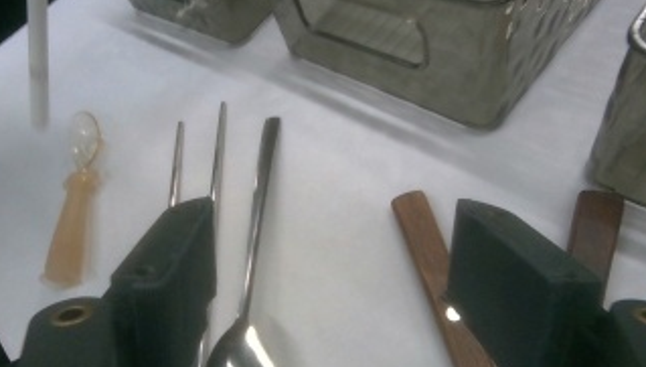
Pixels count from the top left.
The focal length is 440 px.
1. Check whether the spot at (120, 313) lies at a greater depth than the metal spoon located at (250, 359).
no
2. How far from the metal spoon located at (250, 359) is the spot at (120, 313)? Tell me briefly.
0.13 m or so.
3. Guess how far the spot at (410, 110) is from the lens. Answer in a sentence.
I'd say 0.25 m.
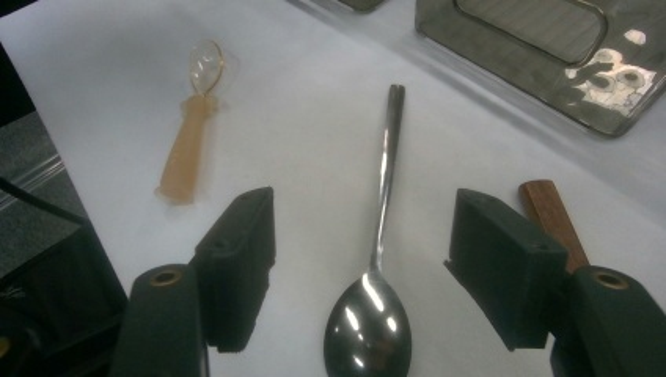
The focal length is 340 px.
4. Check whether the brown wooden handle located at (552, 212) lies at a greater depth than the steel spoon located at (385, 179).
no
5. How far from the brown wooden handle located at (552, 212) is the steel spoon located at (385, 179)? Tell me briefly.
0.08 m or so.
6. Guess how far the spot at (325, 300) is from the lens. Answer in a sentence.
I'd say 0.16 m.
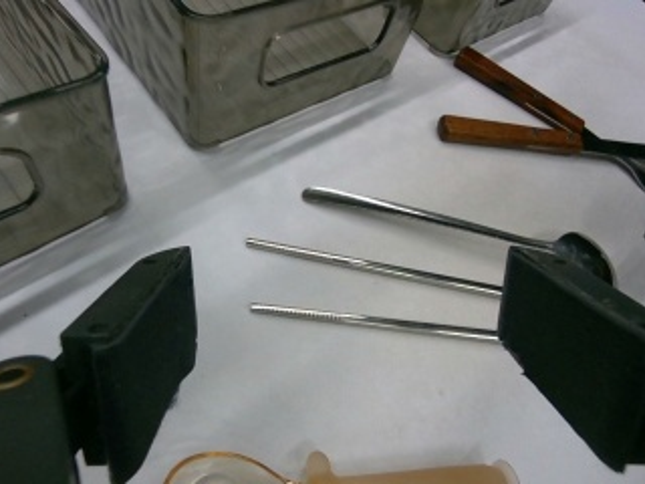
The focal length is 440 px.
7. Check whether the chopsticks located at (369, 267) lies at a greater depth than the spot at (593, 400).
yes
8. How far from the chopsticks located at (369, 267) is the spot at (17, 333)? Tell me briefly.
0.15 m or so.
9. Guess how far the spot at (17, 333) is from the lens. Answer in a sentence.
I'd say 0.16 m.
